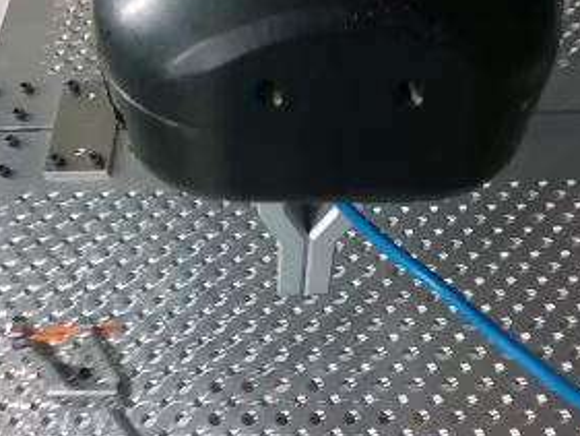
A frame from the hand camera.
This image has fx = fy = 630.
**camera to pixel x=351, y=298 distance pls
(Unit: cm) Tell me briefly.**
I'd say 41.0 cm.

**what depth is pixel x=467, y=408 at
(Unit: cm) Tell me briefly.**
36.8 cm.

**How far do you reckon pixel x=180, y=277 is from pixel x=467, y=408? (Unit: cm) Tell me briefly.**
Just about 19.8 cm.

**how far is it pixel x=492, y=263 to pixel x=574, y=377
(Unit: cm) Tell me briefly.**
It comes to 8.6 cm.

**Please tell me the depth of pixel x=574, y=377 as seen from the camera. (Unit: cm) Tell me briefly.**
Roughly 37.8 cm from the viewpoint.

**If I'm looking through this camera, how far away is pixel x=552, y=354? (Unit: cm) Tell me briefly.**
38.7 cm from the camera.

**Give me the depth of pixel x=180, y=277. (Unit: cm) Tell me briefly.**
Looks like 42.1 cm.

